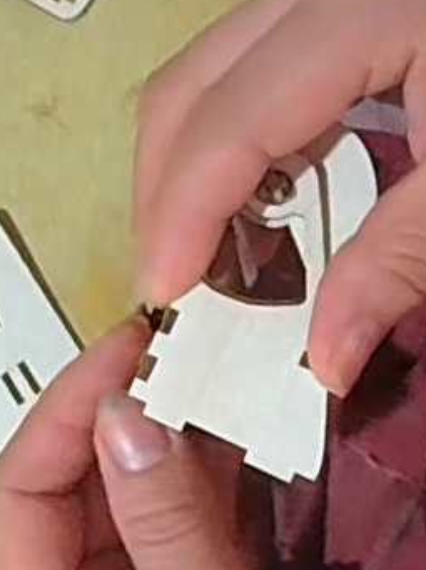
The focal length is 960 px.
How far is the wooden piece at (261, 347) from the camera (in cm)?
22.7
